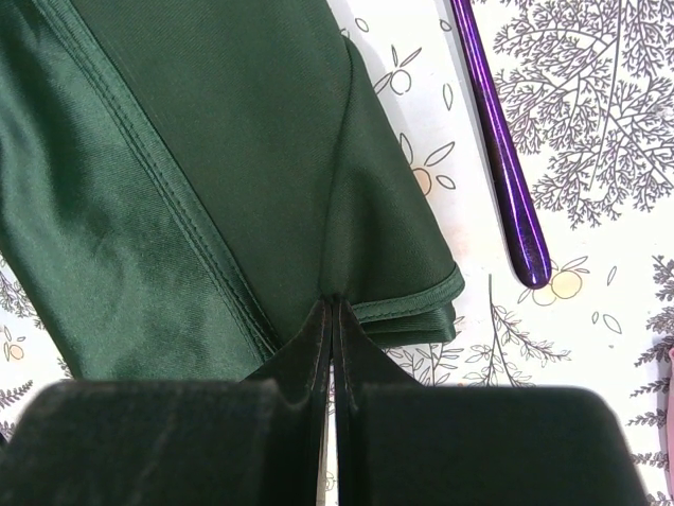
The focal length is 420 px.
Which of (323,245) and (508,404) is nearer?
(508,404)

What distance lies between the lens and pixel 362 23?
0.12 metres

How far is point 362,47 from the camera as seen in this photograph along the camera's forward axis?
126 millimetres

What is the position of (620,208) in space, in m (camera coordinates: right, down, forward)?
(0.089, -0.014, 0.129)

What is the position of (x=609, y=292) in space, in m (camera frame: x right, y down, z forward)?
(0.091, 0.013, 0.138)

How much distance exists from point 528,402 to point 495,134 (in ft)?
0.36

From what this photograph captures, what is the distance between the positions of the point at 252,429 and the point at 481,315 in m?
0.13

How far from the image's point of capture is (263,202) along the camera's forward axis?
0.14 meters

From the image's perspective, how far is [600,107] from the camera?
0.397ft

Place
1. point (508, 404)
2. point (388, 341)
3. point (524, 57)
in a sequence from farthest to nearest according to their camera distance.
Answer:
point (388, 341), point (524, 57), point (508, 404)

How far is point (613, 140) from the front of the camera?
12.3cm

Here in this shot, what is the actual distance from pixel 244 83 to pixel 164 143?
0.04m

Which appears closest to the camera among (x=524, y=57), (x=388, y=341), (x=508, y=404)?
(x=508, y=404)

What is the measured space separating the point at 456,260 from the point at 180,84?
0.353 ft

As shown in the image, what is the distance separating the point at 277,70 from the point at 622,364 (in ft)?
0.50

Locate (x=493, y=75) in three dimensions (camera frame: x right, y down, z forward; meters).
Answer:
(0.046, -0.052, 0.123)

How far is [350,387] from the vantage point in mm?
75

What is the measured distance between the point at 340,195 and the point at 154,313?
91 millimetres

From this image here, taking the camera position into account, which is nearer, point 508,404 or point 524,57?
point 508,404

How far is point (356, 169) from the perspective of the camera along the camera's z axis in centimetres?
13.0

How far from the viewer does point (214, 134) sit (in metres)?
0.14

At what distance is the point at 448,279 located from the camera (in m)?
0.14

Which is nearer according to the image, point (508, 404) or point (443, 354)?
point (508, 404)
